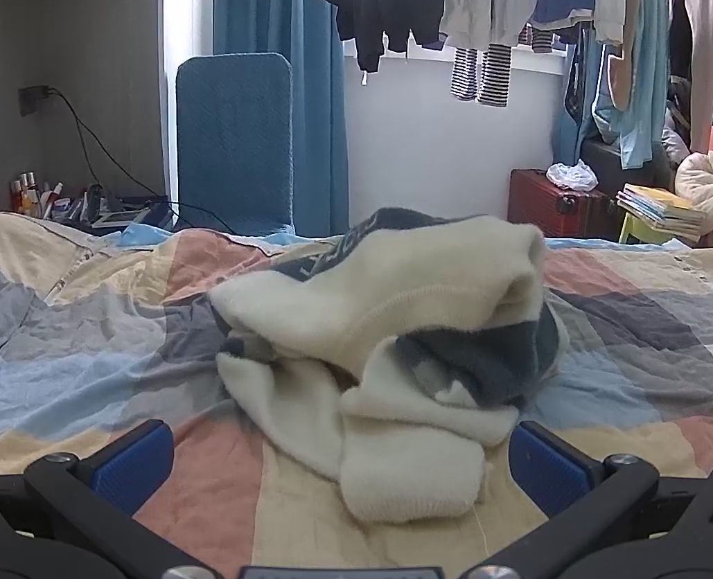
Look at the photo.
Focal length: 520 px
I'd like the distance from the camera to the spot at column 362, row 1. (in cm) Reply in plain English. Depth: 139 cm.
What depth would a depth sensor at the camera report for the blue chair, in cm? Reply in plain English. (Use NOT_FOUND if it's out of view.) 154 cm from the camera.
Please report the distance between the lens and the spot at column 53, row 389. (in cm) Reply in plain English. 54 cm, roughly.
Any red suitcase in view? Yes.
